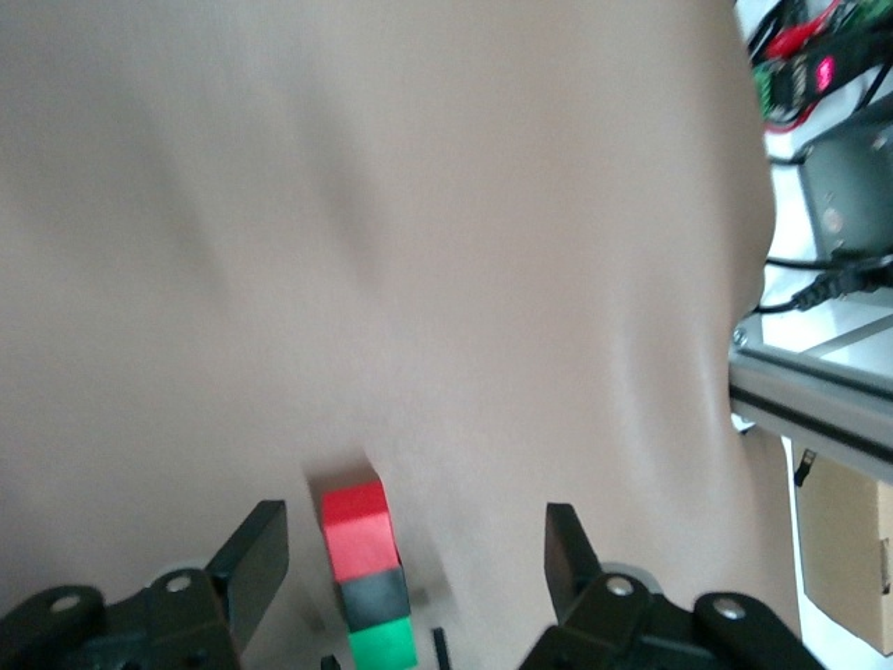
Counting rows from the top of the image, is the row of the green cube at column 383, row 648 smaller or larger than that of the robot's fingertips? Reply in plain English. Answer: The row number is larger for the green cube at column 383, row 648.
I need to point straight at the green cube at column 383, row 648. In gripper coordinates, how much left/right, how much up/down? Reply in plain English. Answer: To line the gripper up with the green cube at column 383, row 648 in its own frame, it should move 26 millimetres left and 110 millimetres down.
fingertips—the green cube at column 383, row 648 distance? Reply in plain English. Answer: Straight-line range from the fingertips to the green cube at column 383, row 648: 158 millimetres.
